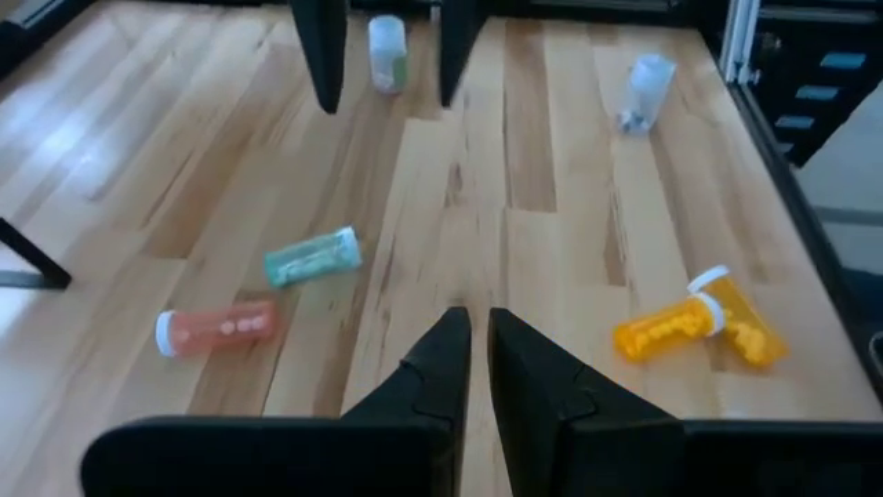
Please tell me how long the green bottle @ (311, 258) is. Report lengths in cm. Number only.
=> 6.4
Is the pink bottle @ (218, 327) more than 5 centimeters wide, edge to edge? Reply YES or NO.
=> NO.
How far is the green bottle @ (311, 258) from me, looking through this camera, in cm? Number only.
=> 29.7
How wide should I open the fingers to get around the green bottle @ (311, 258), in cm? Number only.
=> 2.6
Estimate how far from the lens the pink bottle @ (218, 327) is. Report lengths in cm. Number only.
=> 27.1
